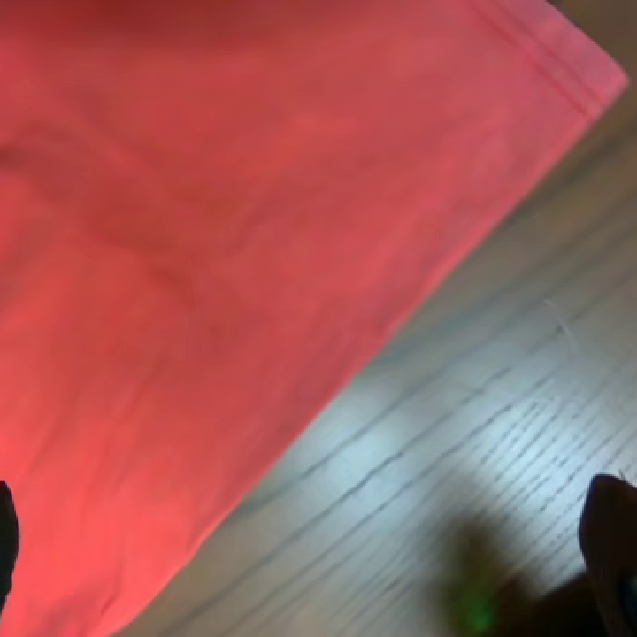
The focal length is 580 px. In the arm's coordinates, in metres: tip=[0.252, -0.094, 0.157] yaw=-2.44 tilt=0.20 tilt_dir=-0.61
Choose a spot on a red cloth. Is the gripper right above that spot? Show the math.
Red cloth: at (108, 211)
Going straight down, the gripper lands at: (315, 307)
Gap right in the picture ~ -0.092 m
Gap up in the picture ~ 0.042 m
Picture right, in the arm's axes = (cos(yaw), sin(yaw)) = (cos(-2.44), sin(-2.44)) = (-0.764, -0.645)
Picture up, in the arm's axes = (-sin(yaw), cos(yaw)) = (0.645, -0.764)
Move = gap right * picture right + gap up * picture up = -0.092 * (-0.764, -0.645) + 0.042 * (0.645, -0.764) = (0.097, 0.027) m
Goal = tip + move = (0.252, -0.094) + (0.097, 0.027) = (0.349, -0.067) m
Length of the move = sqrt(0.097**2 + 0.027**2) = 0.101 m
Lined up (within 0.02 m)? 0.101 >= 0.02, so no
